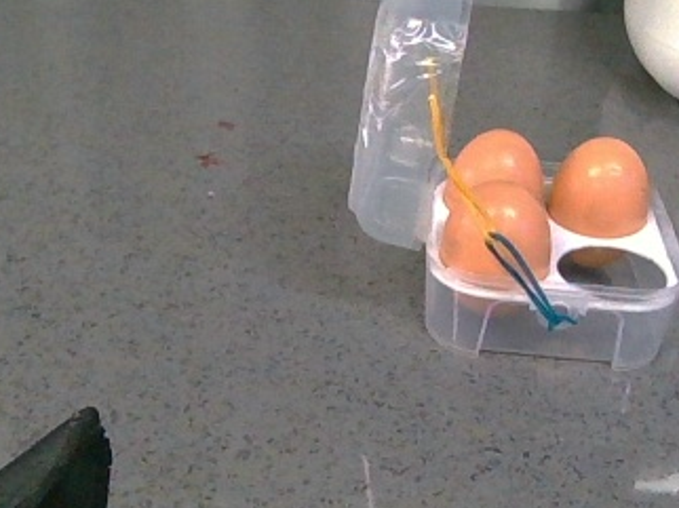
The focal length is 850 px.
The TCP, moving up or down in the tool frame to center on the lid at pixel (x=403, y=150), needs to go 5.4 cm down.
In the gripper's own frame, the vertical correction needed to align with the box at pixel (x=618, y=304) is 10.0 cm down.
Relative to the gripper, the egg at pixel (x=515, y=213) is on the right.
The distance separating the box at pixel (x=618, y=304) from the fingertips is 22.6 cm.
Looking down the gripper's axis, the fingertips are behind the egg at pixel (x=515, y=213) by 20.4 cm.
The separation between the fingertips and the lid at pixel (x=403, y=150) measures 22.9 cm.
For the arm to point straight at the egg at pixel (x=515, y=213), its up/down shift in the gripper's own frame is 7.2 cm down.
